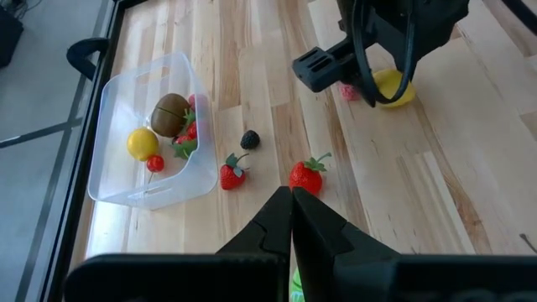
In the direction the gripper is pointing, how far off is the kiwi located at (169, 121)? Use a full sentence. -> In the pointing direction, the distance still to close between the jaws and the kiwi located at (169, 121) is 285 mm.
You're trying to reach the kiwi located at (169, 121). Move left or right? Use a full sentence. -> The lateral correction needed for the kiwi located at (169, 121) is to the left.
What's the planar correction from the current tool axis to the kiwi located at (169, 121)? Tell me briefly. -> Move the gripper 157 mm left and 33 mm down.
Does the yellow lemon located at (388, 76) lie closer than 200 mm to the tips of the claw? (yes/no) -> No.
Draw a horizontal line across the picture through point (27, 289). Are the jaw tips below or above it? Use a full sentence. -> In the picture, the jaw tips are above point (27, 289).
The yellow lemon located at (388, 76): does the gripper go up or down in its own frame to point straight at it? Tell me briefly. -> Go up.
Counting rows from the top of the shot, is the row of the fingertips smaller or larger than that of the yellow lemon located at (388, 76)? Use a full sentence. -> The row number is larger for the fingertips.
